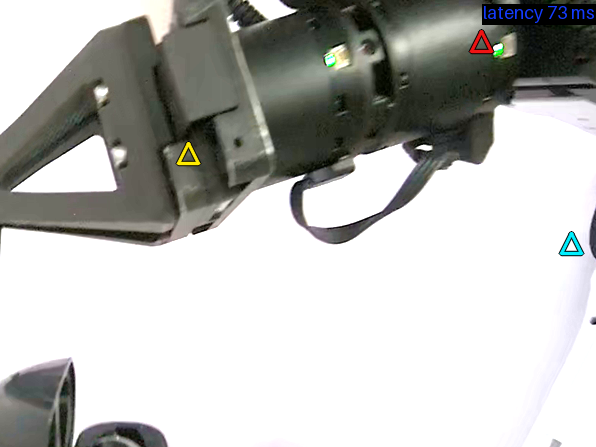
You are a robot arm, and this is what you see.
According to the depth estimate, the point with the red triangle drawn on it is 20 cm from the camera.
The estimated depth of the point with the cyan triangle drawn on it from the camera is 77 cm.
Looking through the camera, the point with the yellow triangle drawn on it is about 15 cm away.
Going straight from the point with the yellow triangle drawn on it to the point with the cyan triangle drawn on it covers 71 cm.
